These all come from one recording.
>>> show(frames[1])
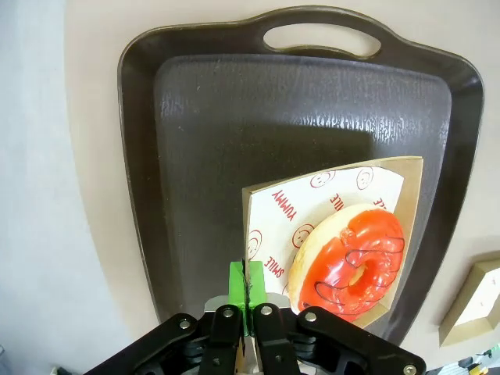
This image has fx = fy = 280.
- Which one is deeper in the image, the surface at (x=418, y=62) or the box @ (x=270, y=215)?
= surface at (x=418, y=62)
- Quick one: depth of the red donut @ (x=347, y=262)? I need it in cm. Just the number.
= 15.4
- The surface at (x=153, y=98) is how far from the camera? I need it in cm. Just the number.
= 20.2
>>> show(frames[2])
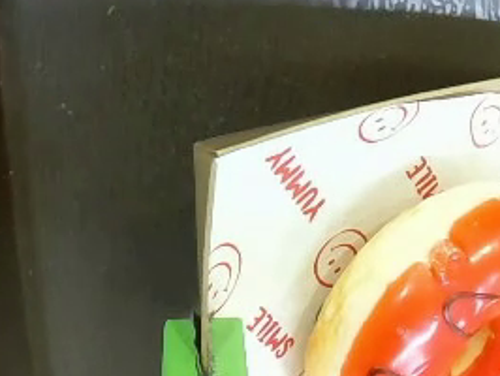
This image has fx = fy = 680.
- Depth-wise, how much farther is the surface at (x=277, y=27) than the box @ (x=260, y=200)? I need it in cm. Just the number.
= 4.5
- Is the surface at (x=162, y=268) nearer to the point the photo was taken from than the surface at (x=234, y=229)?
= no
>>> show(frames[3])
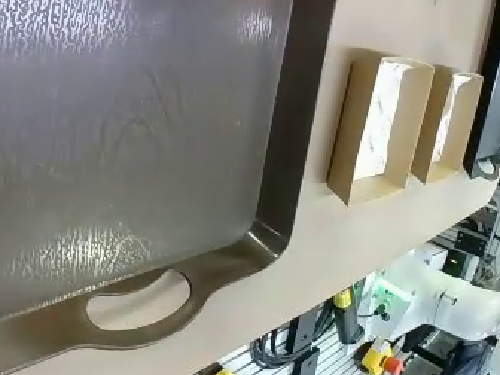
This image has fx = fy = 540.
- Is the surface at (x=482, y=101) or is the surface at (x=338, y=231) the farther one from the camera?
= surface at (x=482, y=101)
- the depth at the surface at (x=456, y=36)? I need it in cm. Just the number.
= 64.7
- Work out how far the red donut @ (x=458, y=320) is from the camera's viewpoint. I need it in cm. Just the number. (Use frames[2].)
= 16.2
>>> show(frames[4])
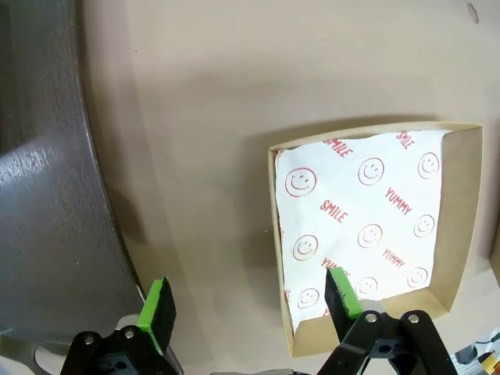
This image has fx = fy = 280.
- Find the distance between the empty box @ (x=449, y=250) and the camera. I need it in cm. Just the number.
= 16.8
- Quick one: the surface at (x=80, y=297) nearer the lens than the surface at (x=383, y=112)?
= no
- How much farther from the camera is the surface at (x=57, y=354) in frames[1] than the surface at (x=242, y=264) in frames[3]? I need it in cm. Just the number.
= 148.8
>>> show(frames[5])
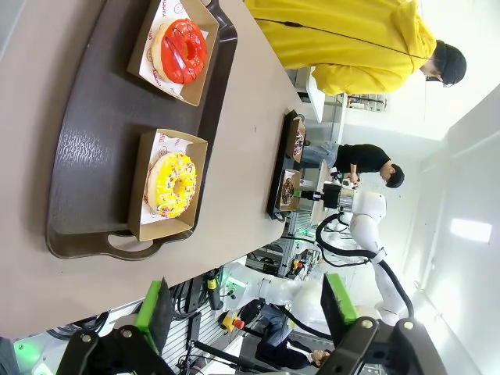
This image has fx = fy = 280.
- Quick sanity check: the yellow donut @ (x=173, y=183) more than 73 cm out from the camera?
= no
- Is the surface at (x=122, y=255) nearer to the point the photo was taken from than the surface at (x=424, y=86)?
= yes
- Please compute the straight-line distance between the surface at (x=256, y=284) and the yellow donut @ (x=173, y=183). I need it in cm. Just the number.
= 83.1
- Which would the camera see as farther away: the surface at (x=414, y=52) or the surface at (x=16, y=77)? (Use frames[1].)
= surface at (x=16, y=77)
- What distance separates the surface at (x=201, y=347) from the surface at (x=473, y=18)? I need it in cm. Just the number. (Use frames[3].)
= 56.3
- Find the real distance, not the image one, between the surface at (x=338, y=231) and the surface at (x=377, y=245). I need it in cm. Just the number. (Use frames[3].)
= 11.9
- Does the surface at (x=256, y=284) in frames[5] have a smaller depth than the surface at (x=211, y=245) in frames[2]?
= no
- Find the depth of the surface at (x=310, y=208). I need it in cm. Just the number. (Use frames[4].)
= 16.6
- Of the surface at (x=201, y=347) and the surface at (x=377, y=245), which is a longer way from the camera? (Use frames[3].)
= surface at (x=377, y=245)
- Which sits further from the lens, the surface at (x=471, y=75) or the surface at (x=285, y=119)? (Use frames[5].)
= surface at (x=471, y=75)
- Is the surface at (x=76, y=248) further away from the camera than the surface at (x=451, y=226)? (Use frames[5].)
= no
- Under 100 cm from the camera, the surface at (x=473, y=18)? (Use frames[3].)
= yes
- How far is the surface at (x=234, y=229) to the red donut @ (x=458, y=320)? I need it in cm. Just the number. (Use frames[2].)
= 6.1
